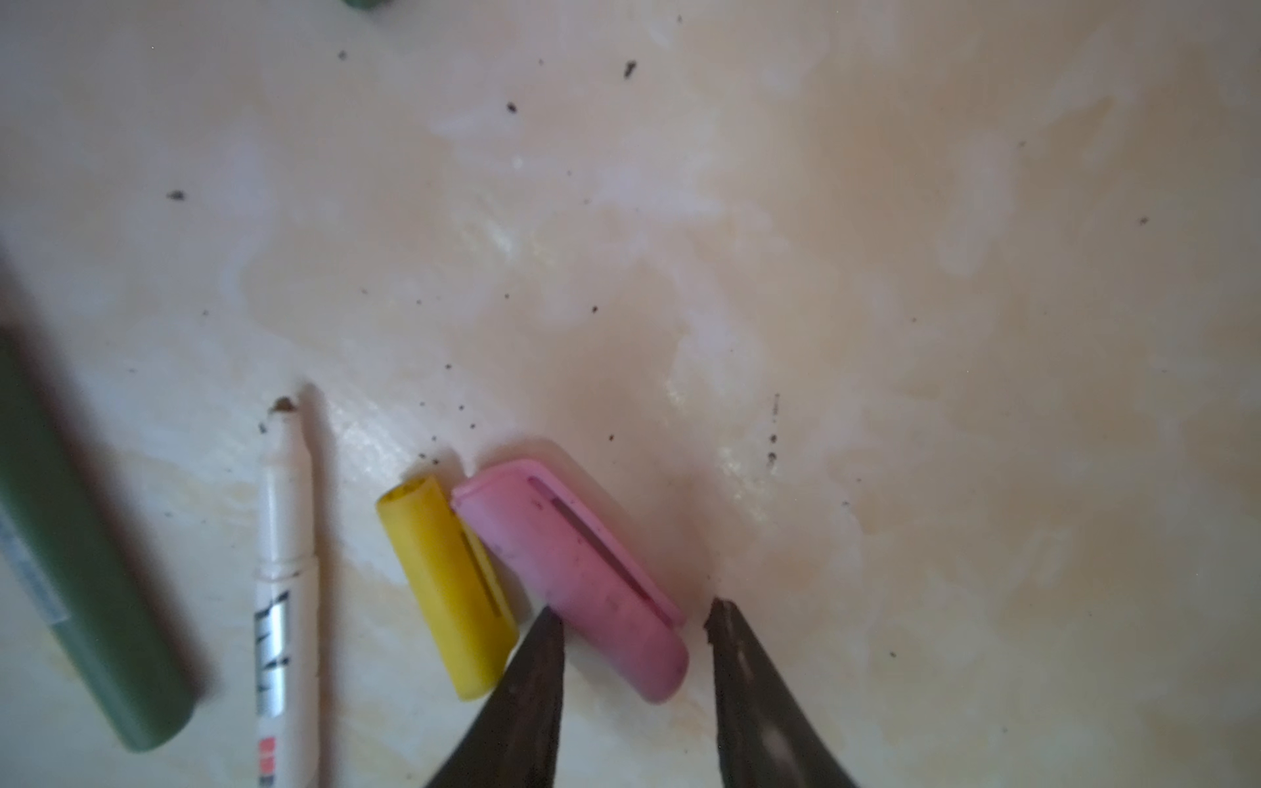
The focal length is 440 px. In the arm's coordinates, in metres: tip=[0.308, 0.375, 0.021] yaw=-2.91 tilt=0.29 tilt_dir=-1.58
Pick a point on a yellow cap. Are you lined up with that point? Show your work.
Yellow cap: at (447, 580)
Where the gripper would land: (632, 625)
Error right in the picture ≈ -0.036 m
Error up in the picture ≈ 0.016 m
Picture right, in the arm's axes = (cos(yaw), sin(yaw)) = (cos(-2.91), sin(-2.91)) = (-0.973, -0.230)
Picture up, in the arm's axes = (-sin(yaw), cos(yaw)) = (0.230, -0.973)
Move = error right × picture right + error up × picture up = -0.036 × (-0.973, -0.230) + 0.016 × (0.230, -0.973) = (0.039, -0.007) m
New position = tip + move = (0.308, 0.375) + (0.039, -0.007) = (0.347, 0.368) m
Length of the move = √(0.039² + (-0.007)²) = 0.040 m
Lined up (within 0.02 m)? 0.040 ≥ 0.02, so no
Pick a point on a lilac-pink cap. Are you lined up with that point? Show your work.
Lilac-pink cap: at (573, 559)
Where the gripper would land: (632, 625)
Error right in the picture ≈ -0.012 m
Error up in the picture ≈ 0.017 m
Picture right, in the arm's axes = (cos(yaw), sin(yaw)) = (cos(-2.91), sin(-2.91)) = (-0.973, -0.230)
Picture up, in the arm's axes = (-sin(yaw), cos(yaw)) = (0.230, -0.973)
Move = error right × picture right + error up × picture up = -0.012 × (-0.973, -0.230) + 0.017 × (0.230, -0.973) = (0.016, -0.014) m
New position = tip + move = (0.308, 0.375) + (0.016, -0.014) = (0.324, 0.361) m
Length of the move = √(0.016² + (-0.014)²) = 0.021 m
Lined up (within 0.02 m)? 0.021 ≥ 0.02, so no
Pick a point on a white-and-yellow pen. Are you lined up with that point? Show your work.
White-and-yellow pen: at (286, 546)
Where the gripper would land: (632, 625)
Error right in the picture ≈ -0.066 m
Error up in the picture ≈ 0.023 m
Picture right, in the arm's axes = (cos(yaw), sin(yaw)) = (cos(-2.91), sin(-2.91)) = (-0.973, -0.230)
Picture up, in the arm's axes = (-sin(yaw), cos(yaw)) = (0.230, -0.973)
Move = error right × picture right + error up × picture up = -0.066 × (-0.973, -0.230) + 0.023 × (0.230, -0.973) = (0.070, -0.007) m
New position = tip + move = (0.308, 0.375) + (0.070, -0.007) = (0.378, 0.368) m
Length of the move = √(0.070² + (-0.007)²) = 0.070 m
Lined up (within 0.02 m)? 0.070 ≥ 0.02, so no
